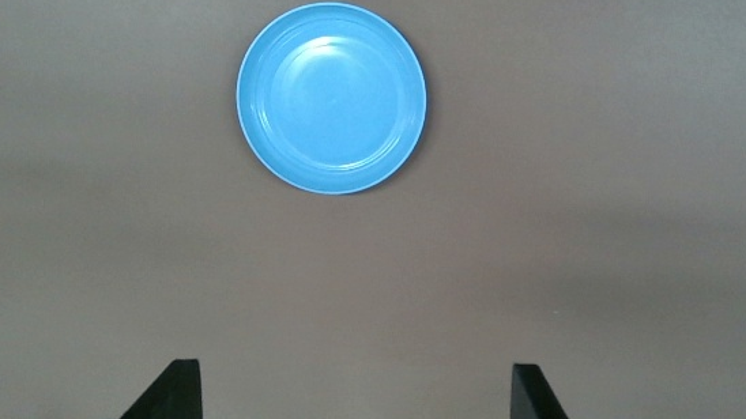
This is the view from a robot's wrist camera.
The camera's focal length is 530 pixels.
(1) Checking alignment with the blue plate at (330, 78): does the arm go left or right?
Solution: left
(2) Project the fingertip-to-blue plate at (330, 78) vector onto the approach axis: how long is it?
Solution: 16.3 inches
